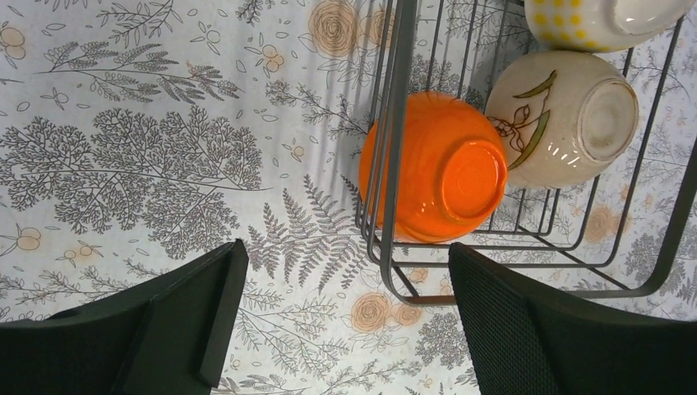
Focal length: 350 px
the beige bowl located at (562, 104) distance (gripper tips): 0.20 m.
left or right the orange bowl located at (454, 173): Right.
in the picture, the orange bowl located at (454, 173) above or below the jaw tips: Above.
